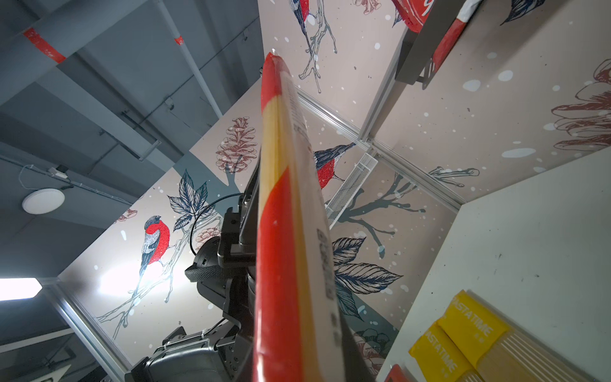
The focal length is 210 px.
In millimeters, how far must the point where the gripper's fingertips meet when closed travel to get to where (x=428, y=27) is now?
407

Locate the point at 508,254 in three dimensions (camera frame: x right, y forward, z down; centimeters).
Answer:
(41.5, 43.7, 12.7)

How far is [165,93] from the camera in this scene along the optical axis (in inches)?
105.96

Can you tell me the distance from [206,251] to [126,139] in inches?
97.38

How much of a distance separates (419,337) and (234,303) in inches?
17.65

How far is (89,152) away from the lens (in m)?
2.38

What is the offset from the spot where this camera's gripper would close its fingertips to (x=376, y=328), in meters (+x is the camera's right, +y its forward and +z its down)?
(0.227, 0.576, 0.362)

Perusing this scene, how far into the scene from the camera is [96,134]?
2.34 meters

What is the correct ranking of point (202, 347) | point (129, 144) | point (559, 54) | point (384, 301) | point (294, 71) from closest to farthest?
point (202, 347) < point (559, 54) < point (384, 301) < point (294, 71) < point (129, 144)

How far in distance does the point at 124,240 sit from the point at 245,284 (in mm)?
738

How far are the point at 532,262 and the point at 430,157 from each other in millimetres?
412

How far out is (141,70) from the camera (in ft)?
7.74

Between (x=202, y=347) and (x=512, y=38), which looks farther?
(x=512, y=38)

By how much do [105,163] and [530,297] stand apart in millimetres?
3560

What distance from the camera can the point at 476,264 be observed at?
50.0 cm

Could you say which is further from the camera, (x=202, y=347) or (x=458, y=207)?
(x=458, y=207)

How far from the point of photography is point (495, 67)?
1.477 feet

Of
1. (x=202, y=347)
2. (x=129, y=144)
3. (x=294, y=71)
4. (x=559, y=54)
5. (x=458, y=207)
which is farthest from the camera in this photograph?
(x=129, y=144)

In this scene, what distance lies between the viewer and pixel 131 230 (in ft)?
2.47

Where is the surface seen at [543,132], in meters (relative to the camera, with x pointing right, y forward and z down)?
(0.528, 0.474, -0.114)

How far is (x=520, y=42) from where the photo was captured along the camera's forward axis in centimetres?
40.1

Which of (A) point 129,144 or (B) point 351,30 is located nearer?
(B) point 351,30

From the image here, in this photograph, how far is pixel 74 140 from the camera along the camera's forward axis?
2214 millimetres

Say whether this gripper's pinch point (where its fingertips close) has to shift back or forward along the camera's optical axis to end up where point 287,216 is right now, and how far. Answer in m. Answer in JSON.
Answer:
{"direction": "back", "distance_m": 0.018}

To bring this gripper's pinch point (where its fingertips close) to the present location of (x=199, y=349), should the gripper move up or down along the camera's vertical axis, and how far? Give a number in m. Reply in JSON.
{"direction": "down", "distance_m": 0.145}

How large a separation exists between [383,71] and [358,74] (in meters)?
0.09

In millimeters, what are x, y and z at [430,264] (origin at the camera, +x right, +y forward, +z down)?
(429, 732, 244)
